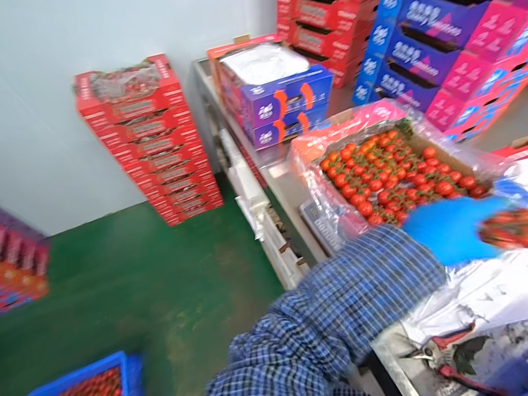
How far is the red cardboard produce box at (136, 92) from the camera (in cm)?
102.2
